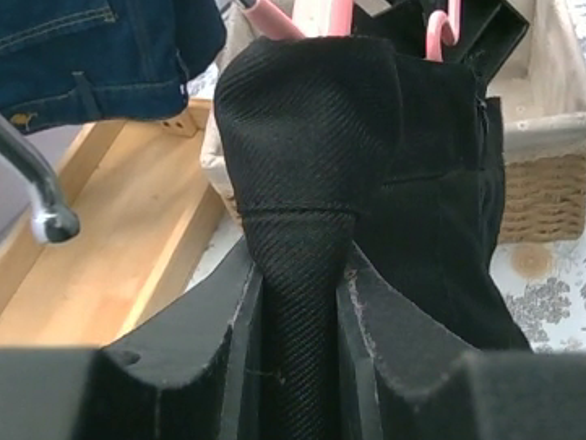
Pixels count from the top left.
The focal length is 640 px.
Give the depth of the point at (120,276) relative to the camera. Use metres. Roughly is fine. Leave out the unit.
0.77
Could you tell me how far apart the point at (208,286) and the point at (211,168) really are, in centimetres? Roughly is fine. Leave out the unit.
49
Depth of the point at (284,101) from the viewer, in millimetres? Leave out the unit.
103
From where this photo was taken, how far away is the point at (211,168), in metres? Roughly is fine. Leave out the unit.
0.59
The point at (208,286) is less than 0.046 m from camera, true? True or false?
False.
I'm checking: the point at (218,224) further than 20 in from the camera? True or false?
True.
